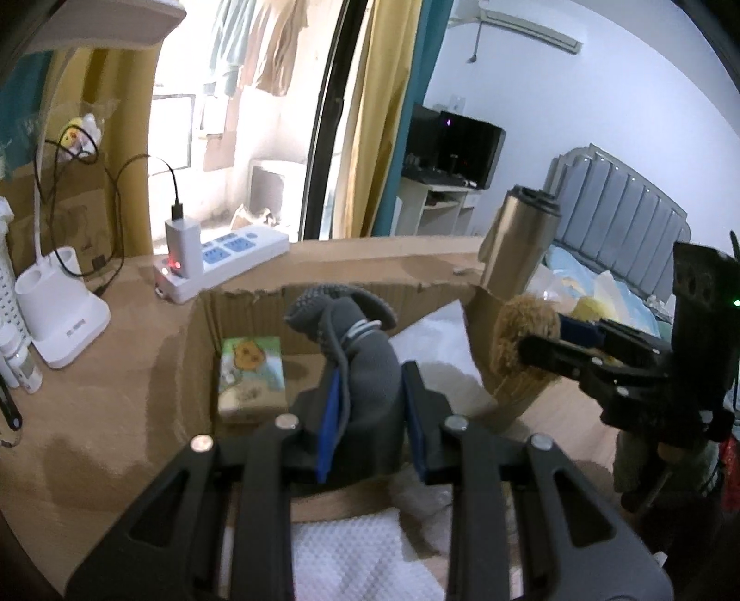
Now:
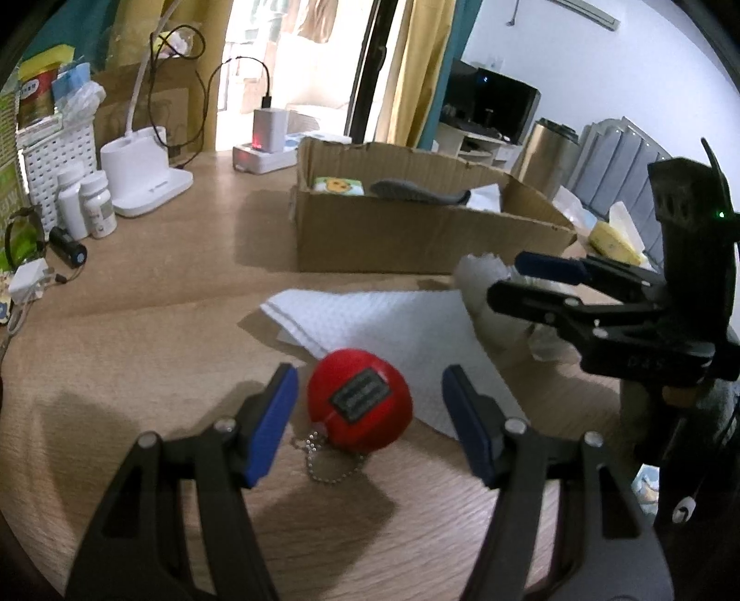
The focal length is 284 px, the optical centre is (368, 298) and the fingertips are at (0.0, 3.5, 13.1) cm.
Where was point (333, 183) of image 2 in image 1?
[243, 352]
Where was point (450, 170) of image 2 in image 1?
[398, 298]
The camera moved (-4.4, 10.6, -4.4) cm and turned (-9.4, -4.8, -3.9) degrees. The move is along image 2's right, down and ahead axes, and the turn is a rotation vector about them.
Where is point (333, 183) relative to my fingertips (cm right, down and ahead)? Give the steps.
Same point in image 1: (243, 352)
Lens distortion: too large to triangulate
Depth by eye ≈ 24.4 cm
Right of the camera ≈ -3.2 cm
Down from the camera ≈ -10.6 cm
From the fingertips = (right, down, depth) − fingertips = (-3.2, -10.6, 24.4) − (0.0, 3.5, 13.1) = (-3.2, -14.1, 11.3) cm
Between the fingers? no
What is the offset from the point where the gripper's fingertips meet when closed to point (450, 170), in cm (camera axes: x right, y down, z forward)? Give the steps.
Same point in image 1: (398, 298)
Lens distortion: too large to triangulate
Depth by eye ≈ 28.3 cm
Right of the camera ≈ 9.1 cm
Down from the camera ≈ -14.2 cm
From the fingertips = (right, down, depth) − fingertips = (9.1, -14.2, 28.3) − (0.0, 3.5, 13.1) = (9.1, -17.7, 15.2) cm
Between the fingers? no
